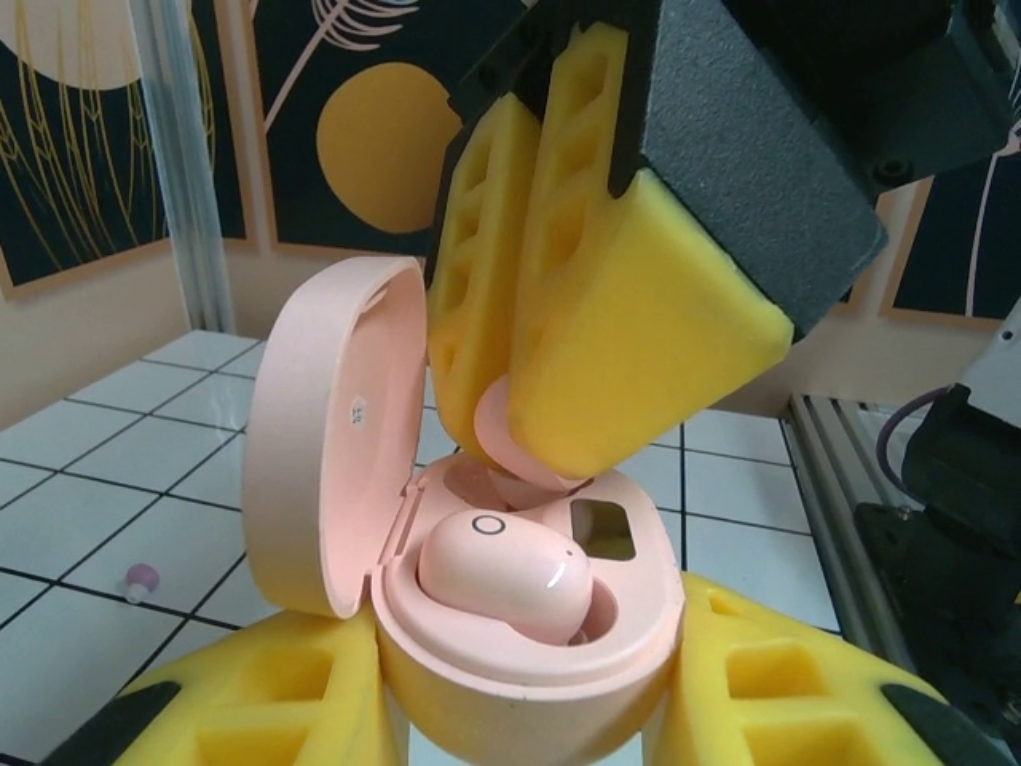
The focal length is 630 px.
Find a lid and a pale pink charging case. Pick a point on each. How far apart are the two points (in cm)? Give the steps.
Lid: at (367, 406), depth ≈ 8.8 cm
Pale pink charging case: at (339, 511), depth ≈ 7.3 cm
Difference across the image ≈ 1.2 cm
Depth difference = 8.8 − 7.3 = 1.5 cm
Distance = √(difference across the image² + depth difference²) = √(1.2² + 1.5²) = 1.9 cm
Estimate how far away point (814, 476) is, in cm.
56.6
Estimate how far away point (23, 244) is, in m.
0.576
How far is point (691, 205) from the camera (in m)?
0.076
